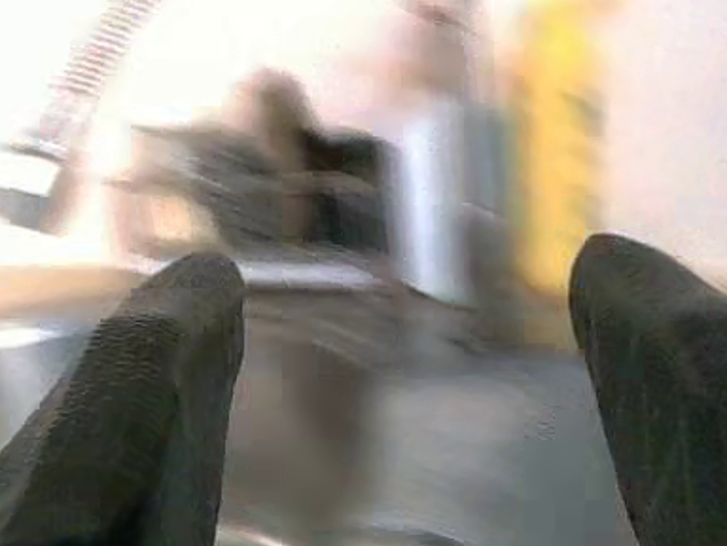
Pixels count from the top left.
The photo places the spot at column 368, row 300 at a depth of 52 cm.
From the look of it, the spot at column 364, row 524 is 29 cm from the camera.
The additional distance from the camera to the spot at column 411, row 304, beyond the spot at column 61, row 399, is 44 cm.
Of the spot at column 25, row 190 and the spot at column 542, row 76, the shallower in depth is the spot at column 25, row 190.
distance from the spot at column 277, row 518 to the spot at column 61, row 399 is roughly 46 cm
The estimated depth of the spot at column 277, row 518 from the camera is 50 cm.
